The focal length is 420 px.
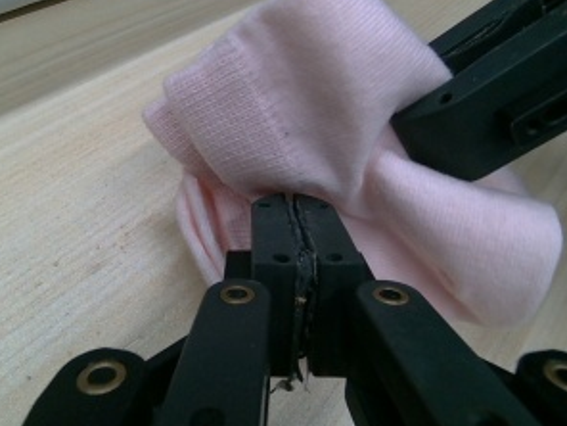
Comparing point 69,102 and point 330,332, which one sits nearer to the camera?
point 330,332

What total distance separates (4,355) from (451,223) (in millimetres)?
107

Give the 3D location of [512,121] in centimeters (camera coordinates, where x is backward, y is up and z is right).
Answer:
(-9.8, 2.1, 5.2)

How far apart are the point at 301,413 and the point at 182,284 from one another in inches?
1.79

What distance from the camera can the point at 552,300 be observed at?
0.483 ft

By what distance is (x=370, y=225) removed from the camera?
104 millimetres

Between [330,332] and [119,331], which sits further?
[119,331]

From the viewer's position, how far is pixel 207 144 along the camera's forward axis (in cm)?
9.0

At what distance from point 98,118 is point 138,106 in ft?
0.05

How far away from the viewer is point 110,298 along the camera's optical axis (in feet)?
0.35

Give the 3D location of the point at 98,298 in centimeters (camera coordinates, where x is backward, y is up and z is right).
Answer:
(-10.7, -2.3, -4.9)

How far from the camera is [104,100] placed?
142mm

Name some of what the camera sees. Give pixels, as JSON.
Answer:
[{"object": "cloth", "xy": [307, 131]}]

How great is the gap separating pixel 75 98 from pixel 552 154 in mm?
199

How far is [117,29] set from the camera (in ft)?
0.54

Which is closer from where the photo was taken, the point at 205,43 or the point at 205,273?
the point at 205,273

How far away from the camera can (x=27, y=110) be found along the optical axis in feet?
0.43

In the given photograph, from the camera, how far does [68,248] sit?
11.2 centimetres
